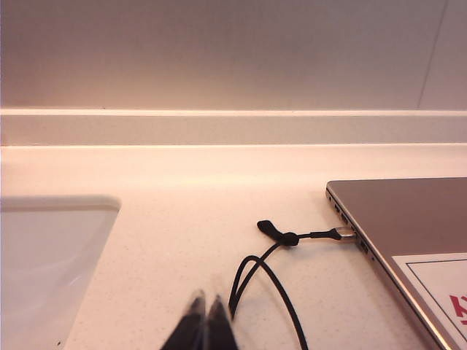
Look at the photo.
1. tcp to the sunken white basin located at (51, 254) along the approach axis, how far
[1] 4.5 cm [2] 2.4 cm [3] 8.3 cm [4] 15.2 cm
[4] 15.2 cm
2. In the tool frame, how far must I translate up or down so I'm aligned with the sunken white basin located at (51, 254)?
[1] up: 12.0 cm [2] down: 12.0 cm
[2] down: 12.0 cm
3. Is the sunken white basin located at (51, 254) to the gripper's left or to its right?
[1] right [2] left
[2] left
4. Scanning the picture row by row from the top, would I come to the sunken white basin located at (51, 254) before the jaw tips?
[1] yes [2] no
[1] yes
